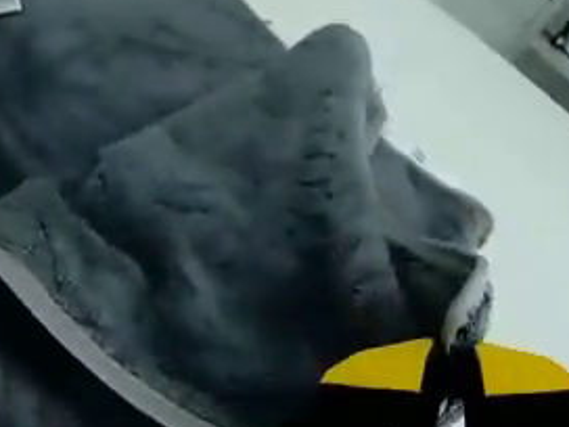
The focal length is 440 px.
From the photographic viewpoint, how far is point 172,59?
30.0 centimetres

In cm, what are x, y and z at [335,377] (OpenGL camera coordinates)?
(0.9, -3.7, -9.5)

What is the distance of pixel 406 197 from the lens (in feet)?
0.983

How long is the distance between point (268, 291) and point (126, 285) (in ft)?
0.213

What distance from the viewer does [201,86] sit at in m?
0.296

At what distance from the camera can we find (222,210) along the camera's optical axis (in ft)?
0.705

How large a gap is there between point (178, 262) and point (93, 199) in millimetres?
53

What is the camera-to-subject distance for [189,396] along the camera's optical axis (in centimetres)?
16.7

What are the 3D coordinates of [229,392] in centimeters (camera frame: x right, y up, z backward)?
(-2.7, -7.3, -17.2)

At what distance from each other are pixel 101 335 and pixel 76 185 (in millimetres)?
76

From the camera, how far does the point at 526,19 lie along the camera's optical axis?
1998 millimetres

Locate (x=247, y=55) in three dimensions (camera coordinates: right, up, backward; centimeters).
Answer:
(-3.5, 12.5, -34.7)

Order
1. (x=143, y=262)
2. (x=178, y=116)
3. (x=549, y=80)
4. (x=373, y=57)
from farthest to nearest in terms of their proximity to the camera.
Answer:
1. (x=549, y=80)
2. (x=373, y=57)
3. (x=178, y=116)
4. (x=143, y=262)

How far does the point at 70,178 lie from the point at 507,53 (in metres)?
2.514

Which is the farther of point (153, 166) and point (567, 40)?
point (567, 40)

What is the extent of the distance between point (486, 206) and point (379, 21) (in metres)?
0.332

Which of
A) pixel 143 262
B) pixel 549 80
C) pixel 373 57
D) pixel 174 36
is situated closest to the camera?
pixel 143 262

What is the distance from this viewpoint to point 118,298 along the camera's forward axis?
0.181m

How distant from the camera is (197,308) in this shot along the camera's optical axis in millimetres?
190

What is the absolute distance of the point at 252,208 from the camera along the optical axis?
0.708 ft

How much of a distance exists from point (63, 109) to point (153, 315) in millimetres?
124

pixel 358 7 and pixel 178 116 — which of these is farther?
pixel 358 7

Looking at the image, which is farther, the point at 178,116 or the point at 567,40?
the point at 567,40
